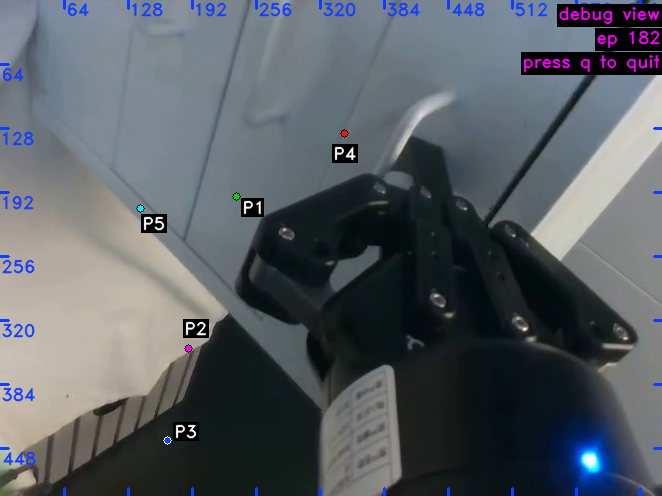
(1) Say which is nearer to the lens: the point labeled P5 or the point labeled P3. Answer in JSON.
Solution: {"estimate": "point labeled P5"}
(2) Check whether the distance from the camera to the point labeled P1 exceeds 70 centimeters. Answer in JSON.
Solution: {"estimate": false}
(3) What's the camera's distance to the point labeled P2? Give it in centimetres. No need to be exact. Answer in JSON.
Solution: {"estimate_cm": 98}
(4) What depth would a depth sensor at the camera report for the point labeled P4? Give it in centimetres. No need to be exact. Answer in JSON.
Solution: {"estimate_cm": 28}
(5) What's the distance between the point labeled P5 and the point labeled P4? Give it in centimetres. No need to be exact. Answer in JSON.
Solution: {"estimate_cm": 19}
